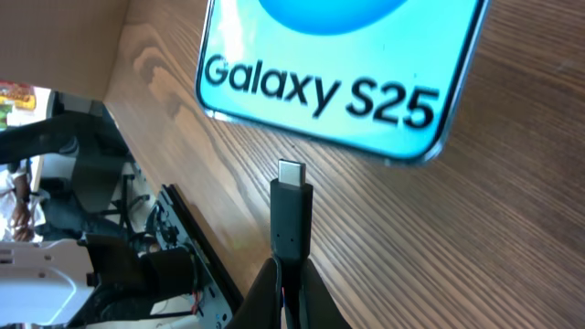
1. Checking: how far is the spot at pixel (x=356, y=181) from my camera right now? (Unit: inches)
10.8 in
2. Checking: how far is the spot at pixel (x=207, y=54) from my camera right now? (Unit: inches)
3.3 in
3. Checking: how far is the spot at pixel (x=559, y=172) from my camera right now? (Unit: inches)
7.2 in
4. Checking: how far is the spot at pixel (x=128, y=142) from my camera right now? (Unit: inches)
24.3 in
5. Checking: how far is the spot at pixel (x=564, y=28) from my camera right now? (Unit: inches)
7.2 in
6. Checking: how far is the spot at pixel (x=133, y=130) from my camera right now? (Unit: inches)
23.7 in
